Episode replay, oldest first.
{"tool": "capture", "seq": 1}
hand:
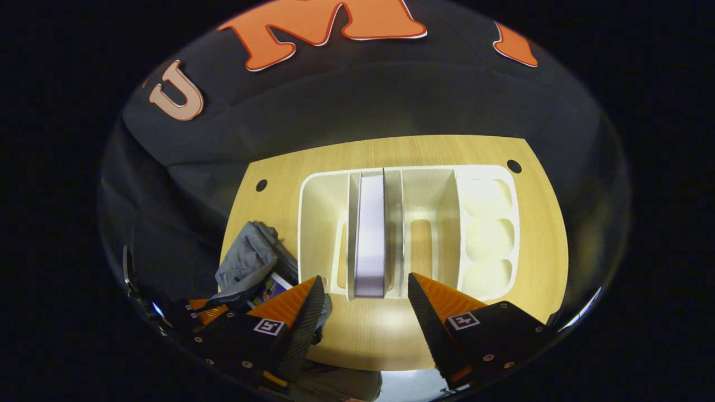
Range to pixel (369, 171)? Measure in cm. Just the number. 26.2
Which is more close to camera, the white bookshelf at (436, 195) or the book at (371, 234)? book
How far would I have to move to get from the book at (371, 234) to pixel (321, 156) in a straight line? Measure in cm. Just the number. 46.6
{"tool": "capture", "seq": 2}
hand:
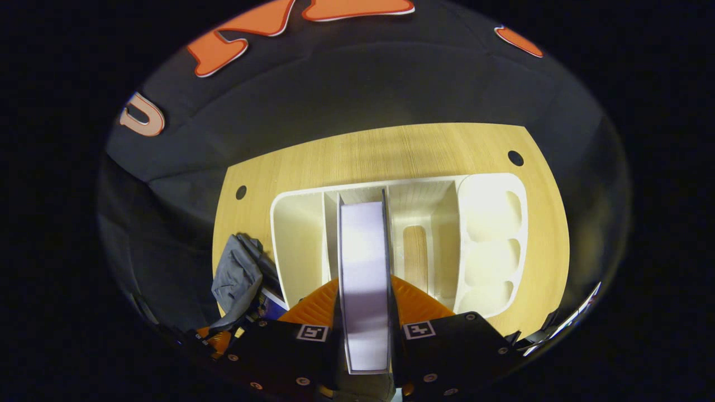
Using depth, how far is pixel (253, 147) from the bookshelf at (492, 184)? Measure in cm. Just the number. 59.5
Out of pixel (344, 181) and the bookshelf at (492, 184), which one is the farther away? pixel (344, 181)
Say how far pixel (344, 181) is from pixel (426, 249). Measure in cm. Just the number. 25.6
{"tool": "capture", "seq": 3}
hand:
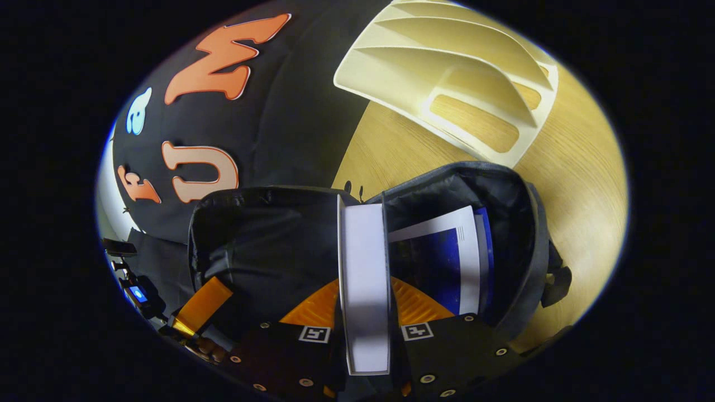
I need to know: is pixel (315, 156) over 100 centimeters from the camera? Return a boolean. False
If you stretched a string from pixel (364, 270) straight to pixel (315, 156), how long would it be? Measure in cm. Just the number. 55.1
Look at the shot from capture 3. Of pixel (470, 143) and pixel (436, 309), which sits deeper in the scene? pixel (470, 143)
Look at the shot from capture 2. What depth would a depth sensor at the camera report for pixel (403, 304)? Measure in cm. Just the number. 9.6
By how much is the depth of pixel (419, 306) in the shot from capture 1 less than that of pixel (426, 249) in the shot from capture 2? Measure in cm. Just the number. 21.4
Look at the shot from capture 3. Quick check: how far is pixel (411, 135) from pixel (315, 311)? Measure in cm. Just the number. 35.0
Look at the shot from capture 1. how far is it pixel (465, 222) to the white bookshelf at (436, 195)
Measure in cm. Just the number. 10.7
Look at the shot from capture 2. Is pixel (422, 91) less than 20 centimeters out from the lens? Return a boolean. False
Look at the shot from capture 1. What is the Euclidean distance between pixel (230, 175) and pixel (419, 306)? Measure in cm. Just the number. 79.8
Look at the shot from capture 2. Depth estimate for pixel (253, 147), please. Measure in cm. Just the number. 45.7
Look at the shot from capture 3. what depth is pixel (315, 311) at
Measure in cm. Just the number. 9.0
